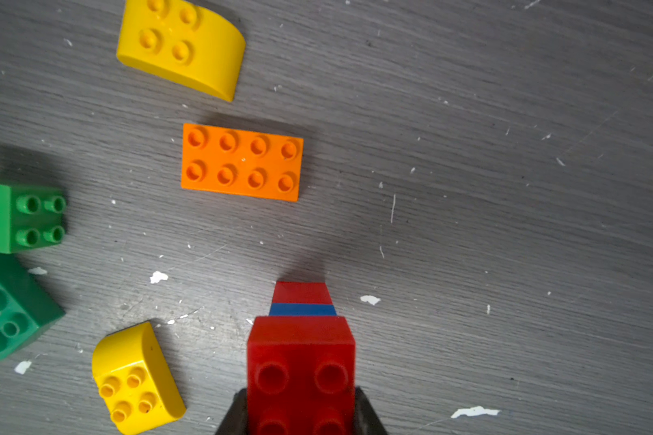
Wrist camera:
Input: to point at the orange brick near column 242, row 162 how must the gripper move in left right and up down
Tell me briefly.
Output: 0.034 m left and 0.060 m up, then it's aligned.
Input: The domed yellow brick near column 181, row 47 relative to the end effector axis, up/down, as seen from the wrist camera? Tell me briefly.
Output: A correction of 0.109 m up.
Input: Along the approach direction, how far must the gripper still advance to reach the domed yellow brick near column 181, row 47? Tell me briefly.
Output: Approximately 0.095 m.
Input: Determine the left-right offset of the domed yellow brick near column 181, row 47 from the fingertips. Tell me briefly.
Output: 0.061 m left or so.
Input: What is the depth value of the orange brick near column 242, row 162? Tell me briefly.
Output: 0.142 m, roughly.
